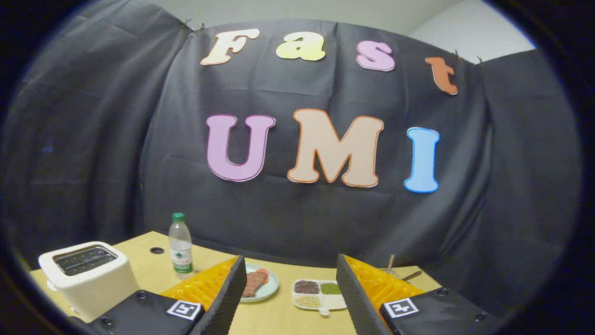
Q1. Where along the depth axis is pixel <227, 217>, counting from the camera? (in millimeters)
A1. Approx. 800 mm.

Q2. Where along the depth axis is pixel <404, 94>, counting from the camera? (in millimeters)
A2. Approx. 786 mm.

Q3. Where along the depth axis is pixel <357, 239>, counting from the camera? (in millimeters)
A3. Approx. 757 mm.

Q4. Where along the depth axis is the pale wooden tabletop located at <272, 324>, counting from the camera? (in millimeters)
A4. Approx. 310 mm.

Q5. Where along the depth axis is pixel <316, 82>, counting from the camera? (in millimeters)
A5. Approx. 805 mm.

